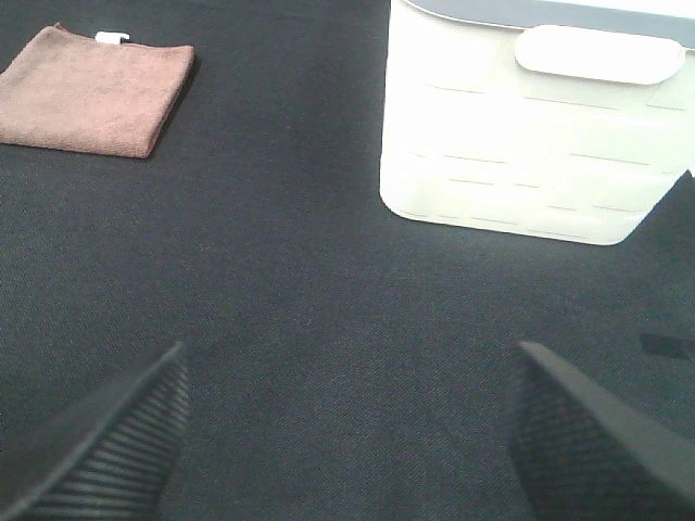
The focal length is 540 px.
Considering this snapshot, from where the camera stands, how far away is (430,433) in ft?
1.176

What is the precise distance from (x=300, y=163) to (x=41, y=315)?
24.5cm

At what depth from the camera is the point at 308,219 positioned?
1.534 feet

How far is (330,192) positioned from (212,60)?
234mm

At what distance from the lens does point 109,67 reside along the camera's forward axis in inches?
22.33

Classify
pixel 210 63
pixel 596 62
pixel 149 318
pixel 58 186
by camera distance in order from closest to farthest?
pixel 596 62
pixel 149 318
pixel 58 186
pixel 210 63

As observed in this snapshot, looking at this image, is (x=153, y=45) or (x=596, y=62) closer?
(x=596, y=62)

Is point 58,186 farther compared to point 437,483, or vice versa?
point 58,186

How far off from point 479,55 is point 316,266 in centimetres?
20.0

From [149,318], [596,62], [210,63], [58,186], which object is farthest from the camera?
[210,63]

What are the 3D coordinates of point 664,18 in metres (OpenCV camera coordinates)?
(0.172, -0.121, 0.298)

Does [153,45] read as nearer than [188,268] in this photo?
No

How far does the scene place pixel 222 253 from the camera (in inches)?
17.27

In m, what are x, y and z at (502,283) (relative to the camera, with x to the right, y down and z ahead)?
(0.124, 0.034, 0.438)

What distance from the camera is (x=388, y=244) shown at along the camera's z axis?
1.495 feet

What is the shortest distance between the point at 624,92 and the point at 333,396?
0.880ft

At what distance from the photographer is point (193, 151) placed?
51.0cm

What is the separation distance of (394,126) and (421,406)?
7.87 inches

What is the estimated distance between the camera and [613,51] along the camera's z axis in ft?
1.019

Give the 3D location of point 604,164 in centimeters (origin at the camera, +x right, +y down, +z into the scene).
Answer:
(18.2, -5.5, 38.8)

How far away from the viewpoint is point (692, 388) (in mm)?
392

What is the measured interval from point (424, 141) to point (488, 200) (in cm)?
8.2

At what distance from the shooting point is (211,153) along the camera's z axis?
510 millimetres
